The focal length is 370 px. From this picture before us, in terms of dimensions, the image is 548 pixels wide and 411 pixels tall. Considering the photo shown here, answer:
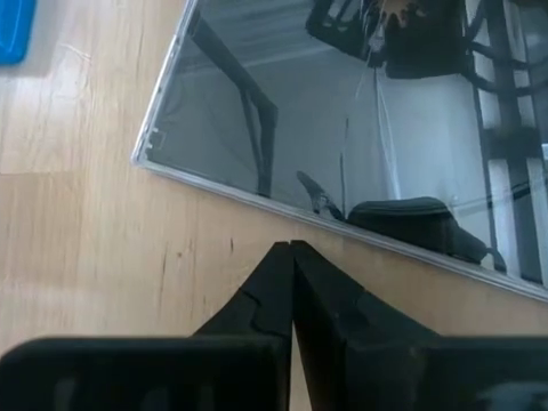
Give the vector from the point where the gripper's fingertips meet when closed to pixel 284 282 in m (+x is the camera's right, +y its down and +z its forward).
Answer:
(-0.003, -0.001, -0.030)

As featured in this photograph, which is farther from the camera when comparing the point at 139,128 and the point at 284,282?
the point at 139,128

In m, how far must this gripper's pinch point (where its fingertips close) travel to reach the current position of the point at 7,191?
0.094

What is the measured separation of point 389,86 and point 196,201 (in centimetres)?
6.3

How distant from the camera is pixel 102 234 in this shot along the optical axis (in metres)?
0.105

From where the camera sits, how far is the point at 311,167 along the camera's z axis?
4.11 inches

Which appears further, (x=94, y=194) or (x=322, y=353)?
(x=94, y=194)

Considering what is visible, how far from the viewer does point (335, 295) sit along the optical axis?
7.4 centimetres

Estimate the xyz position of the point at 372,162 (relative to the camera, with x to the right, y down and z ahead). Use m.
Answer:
(0.027, -0.012, 0.103)

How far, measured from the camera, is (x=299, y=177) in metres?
0.104

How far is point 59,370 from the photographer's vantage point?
1.29 inches

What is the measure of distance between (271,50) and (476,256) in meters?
0.080

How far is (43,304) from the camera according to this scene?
0.108 meters

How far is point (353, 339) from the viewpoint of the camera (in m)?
0.059

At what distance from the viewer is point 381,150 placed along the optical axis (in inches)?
4.05

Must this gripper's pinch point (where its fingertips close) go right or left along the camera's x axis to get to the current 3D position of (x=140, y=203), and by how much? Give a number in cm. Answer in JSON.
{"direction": "left", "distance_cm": 4.3}

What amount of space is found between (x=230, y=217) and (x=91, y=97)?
2.33 inches

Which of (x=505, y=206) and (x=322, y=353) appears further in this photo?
(x=505, y=206)

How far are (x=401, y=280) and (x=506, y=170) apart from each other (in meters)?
0.040

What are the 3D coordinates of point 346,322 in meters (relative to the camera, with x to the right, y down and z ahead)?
(0.012, 0.020, 0.064)

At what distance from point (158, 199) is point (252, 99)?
0.131ft

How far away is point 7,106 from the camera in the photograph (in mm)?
118

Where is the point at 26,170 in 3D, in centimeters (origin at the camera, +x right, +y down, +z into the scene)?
(-7.9, -1.1, 11.3)

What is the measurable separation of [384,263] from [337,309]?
0.113 ft
